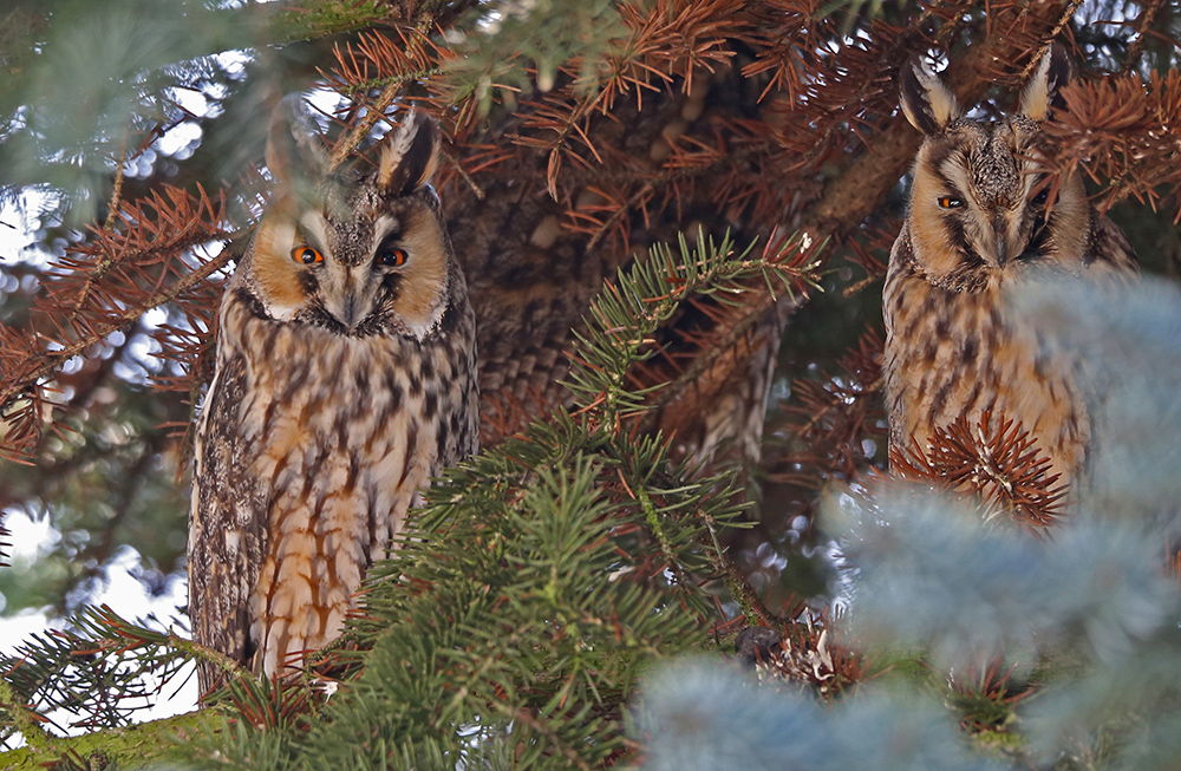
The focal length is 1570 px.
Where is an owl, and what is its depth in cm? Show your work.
Pixel: (325, 397)
Endpoints: (259, 671), (410, 118)
Span in pixels = sqrt((410 - 259)^2 + (671 - 118)^2) = 573 px
Real span: about 27.5 cm
Depth = focal length * real span / span in pixels = 1570 * 27.5 / 573 = 75.3 cm
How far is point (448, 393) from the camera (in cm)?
76.6
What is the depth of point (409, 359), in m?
0.760
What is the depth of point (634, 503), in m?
0.556
